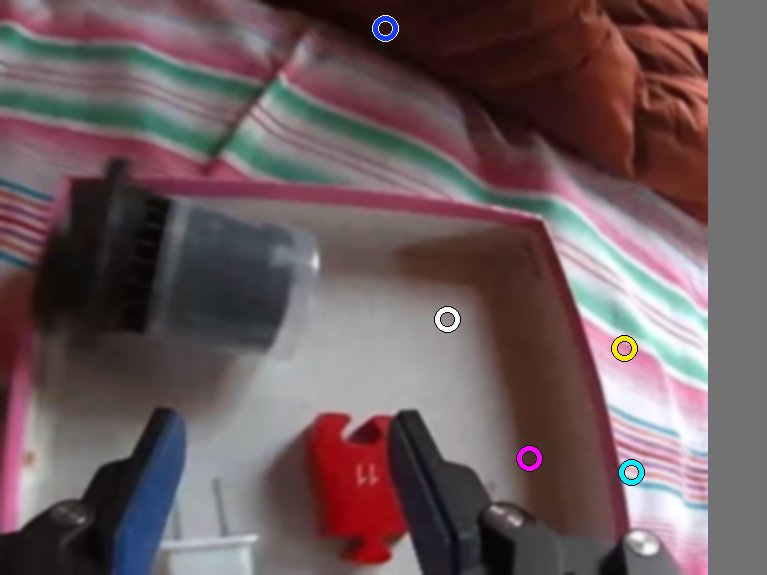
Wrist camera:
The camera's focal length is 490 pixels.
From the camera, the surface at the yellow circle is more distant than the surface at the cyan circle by 3.6 cm.
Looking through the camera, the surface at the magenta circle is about 17.3 cm away.
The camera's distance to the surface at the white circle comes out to 19.3 cm.
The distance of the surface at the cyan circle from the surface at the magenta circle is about 6.5 cm.
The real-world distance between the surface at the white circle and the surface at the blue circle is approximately 18.4 cm.
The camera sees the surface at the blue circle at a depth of 26.6 cm.
